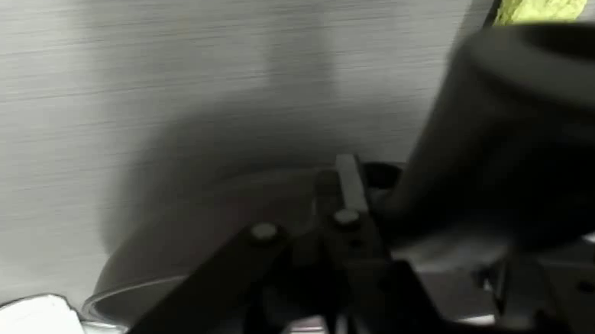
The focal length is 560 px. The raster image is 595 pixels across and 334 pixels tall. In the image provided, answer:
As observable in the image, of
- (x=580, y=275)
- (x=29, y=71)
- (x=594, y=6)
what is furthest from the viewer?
(x=594, y=6)

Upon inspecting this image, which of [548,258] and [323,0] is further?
[323,0]

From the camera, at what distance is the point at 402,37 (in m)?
0.349

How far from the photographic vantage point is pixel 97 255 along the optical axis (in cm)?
43.7

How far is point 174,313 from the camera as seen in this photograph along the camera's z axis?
98 millimetres

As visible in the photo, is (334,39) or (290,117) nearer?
(334,39)

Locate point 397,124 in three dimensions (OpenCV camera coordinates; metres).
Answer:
(0.071, -0.031, 0.398)

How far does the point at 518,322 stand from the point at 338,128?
0.940ft

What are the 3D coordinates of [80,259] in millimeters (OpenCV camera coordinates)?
(-167, 71, 437)

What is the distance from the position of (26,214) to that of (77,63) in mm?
134

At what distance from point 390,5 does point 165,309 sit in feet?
0.902

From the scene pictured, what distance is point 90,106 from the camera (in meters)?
0.345

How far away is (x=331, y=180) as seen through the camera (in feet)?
0.515

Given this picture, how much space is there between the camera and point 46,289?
454 mm

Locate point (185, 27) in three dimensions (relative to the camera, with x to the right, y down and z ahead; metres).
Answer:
(-0.065, -0.081, 0.319)

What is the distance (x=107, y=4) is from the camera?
0.989 feet

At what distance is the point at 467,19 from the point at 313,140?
0.130m

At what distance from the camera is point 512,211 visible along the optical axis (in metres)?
0.104

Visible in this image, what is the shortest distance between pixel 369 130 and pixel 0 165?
24.7cm

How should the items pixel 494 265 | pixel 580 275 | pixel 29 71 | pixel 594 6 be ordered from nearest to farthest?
pixel 580 275 → pixel 494 265 → pixel 29 71 → pixel 594 6

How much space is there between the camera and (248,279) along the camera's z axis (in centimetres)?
10.6

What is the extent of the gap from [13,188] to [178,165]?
110 millimetres

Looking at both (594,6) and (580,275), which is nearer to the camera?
(580,275)
